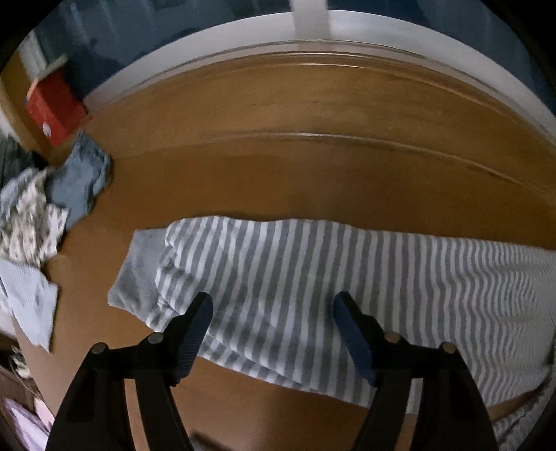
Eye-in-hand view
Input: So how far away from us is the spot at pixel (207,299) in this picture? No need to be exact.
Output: 11 cm
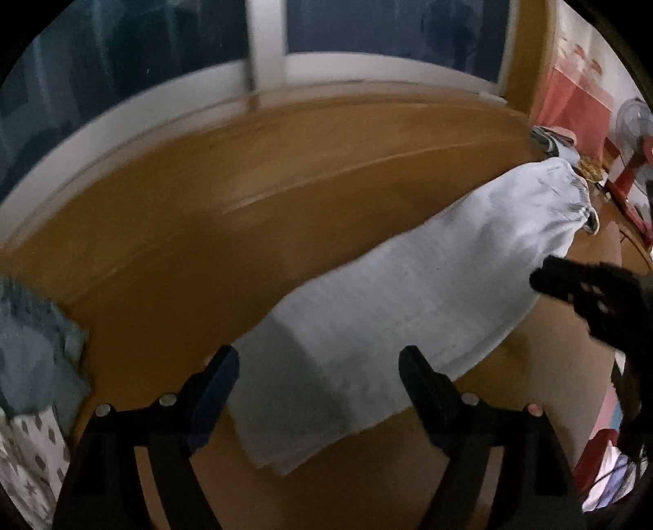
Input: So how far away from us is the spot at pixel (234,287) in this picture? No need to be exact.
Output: 17 cm
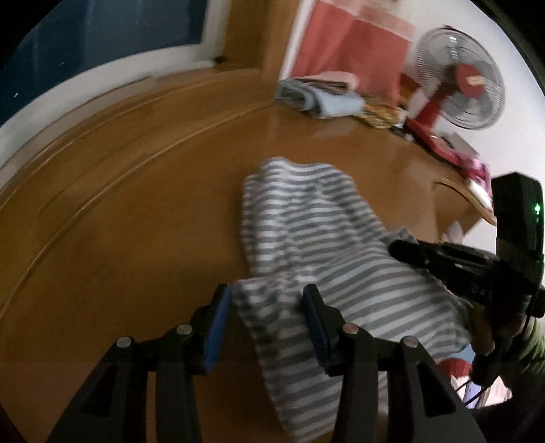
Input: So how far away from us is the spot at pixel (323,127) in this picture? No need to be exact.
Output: 43 cm
